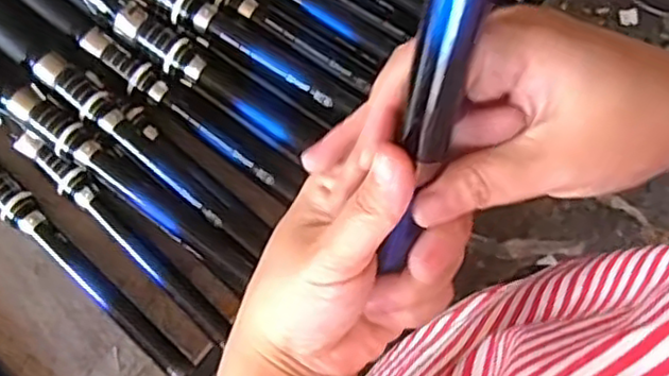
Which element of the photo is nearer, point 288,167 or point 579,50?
point 579,50

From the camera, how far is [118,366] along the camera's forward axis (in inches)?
18.88

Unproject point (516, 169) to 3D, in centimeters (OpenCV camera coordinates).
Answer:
(6.1, -0.6, 25.2)

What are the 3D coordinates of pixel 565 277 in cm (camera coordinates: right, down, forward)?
(10.5, 4.3, 33.8)

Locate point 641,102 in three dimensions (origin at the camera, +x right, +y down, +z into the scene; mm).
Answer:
(100, -27, 249)

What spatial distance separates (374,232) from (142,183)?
10.67 inches

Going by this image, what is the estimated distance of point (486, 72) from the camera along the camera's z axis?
0.25 m

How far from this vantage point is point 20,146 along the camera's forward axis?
0.50 meters

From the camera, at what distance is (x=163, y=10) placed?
50.8 centimetres

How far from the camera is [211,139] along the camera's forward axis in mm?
507

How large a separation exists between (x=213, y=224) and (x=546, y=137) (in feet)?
0.90

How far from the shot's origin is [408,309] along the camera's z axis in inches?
11.13

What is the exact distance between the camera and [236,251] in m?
0.47

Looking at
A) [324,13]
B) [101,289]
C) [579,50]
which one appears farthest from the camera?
[324,13]

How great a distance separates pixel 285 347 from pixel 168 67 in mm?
296

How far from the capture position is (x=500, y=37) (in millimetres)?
244

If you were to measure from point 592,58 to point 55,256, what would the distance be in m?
0.38

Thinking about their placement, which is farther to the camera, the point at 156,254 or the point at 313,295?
the point at 156,254

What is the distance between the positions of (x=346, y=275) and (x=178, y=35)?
31.2cm

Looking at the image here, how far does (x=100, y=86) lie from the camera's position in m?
0.52

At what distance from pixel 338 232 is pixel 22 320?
0.33 meters

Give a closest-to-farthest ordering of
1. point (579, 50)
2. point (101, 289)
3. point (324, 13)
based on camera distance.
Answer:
point (579, 50) → point (101, 289) → point (324, 13)

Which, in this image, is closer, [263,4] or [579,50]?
[579,50]
